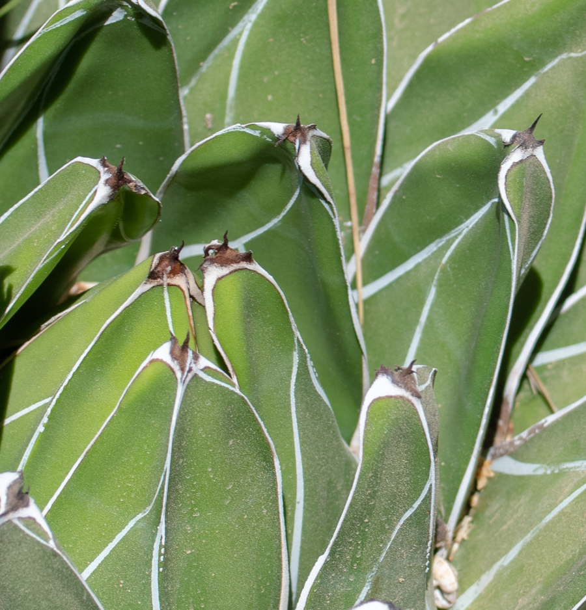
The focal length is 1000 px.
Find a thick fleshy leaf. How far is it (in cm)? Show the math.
Pixel: (454, 281)
Edges: (451, 531), (471, 134)
Size in pixels = √((471 − 451)² + (531 − 134)²) = 398 px
Real size ≈ 11.5 cm
Depth = focal length × real size ÷ size in pixels = 1000 × 11.5 ÷ 398 = 28.9 cm
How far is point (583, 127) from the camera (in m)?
0.301
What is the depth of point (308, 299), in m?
0.287
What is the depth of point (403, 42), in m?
0.345
